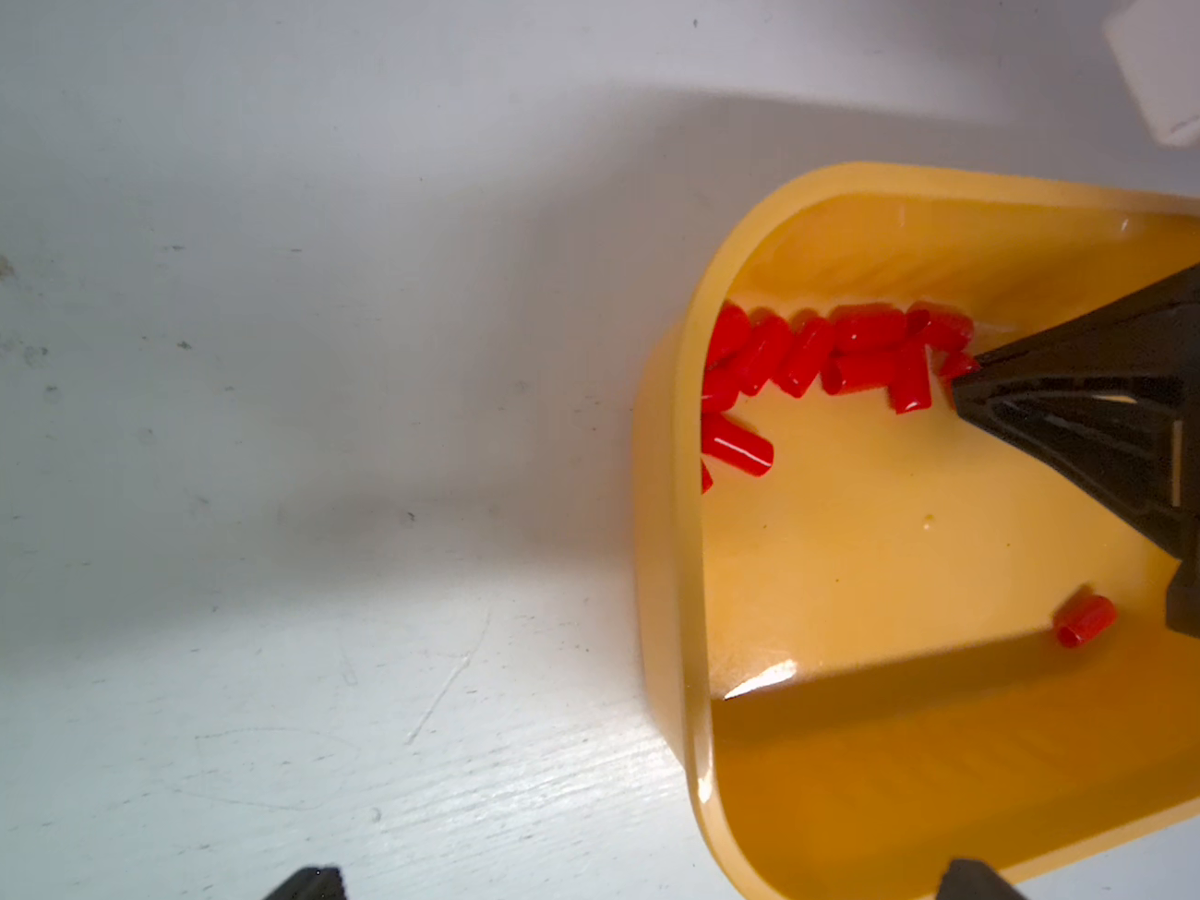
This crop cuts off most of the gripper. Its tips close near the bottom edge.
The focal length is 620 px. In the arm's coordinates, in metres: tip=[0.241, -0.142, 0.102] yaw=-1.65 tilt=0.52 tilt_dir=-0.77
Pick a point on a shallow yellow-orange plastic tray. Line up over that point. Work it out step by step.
Shallow yellow-orange plastic tray: pixel (886, 725)
Going straight down, the gripper lands at: (538, 701)
Error right in the image ~ 0.120 m
Error up in the image ~ -0.019 m
Image right, in the arm's axes = (cos(yaw), sin(yaw)) = (cos(-1.65), sin(-1.65)) = (-0.079, -0.997)
Image up, in the arm's axes = (-sin(yaw), cos(yaw)) = (0.997, -0.079)
Move = error right * image right + error up * image up = 0.120 * (-0.079, -0.997) + (-0.019) * (0.997, -0.079) = (-0.028, -0.118) m
Target = tip + move = (0.241, -0.142) + (-0.028, -0.118) = (0.213, -0.260) m
Distance to move = sqrt((-0.028)**2 + (-0.118)**2) = 0.121 m
Lined up before the move (within 0.02 m)? 0.121 >= 0.02, so no
